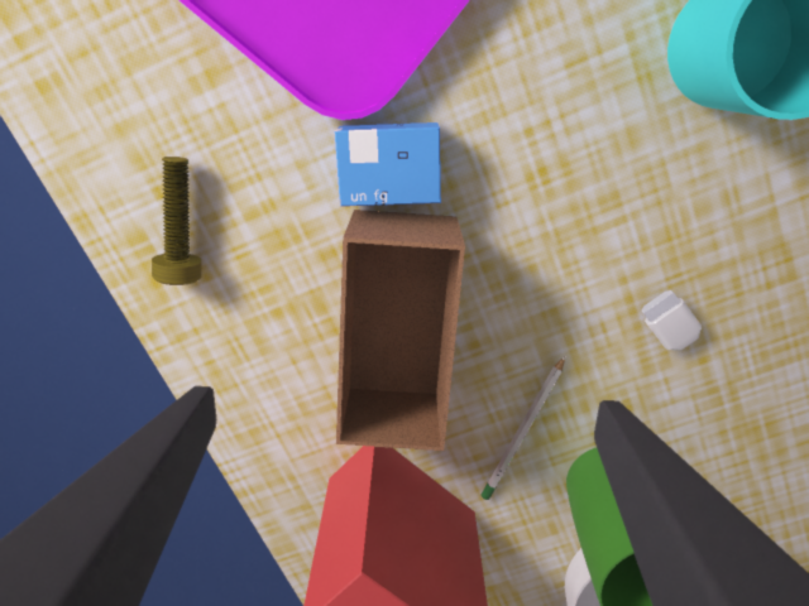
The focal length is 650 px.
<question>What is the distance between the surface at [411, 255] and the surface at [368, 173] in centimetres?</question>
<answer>About 7.0 cm.</answer>
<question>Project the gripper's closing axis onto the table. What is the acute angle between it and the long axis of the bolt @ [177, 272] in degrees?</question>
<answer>About 85 degrees.</answer>
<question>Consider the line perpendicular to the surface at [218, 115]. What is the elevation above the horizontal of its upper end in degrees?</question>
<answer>About 90 degrees.</answer>
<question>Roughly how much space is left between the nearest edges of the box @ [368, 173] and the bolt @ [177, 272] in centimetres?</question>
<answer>About 9.2 cm.</answer>
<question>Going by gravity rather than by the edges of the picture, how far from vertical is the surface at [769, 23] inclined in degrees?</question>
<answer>About 90 degrees.</answer>
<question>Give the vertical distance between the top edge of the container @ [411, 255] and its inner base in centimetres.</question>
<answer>About 6.8 cm.</answer>
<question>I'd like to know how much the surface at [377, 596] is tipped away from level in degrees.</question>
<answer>About 0 degrees.</answer>
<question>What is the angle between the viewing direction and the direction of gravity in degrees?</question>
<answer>About 21 degrees.</answer>
